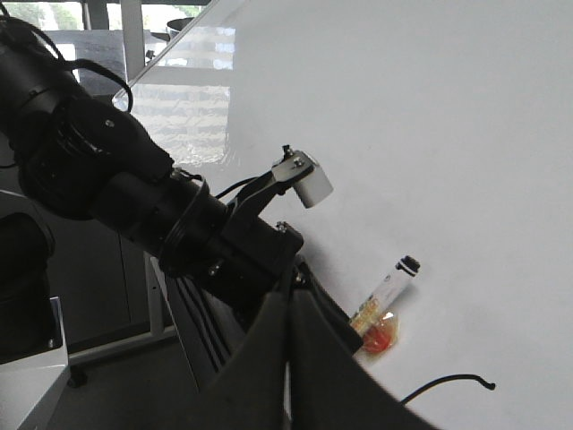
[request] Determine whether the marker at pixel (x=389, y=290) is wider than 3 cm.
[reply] no
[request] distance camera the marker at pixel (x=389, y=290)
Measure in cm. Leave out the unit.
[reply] 33.7
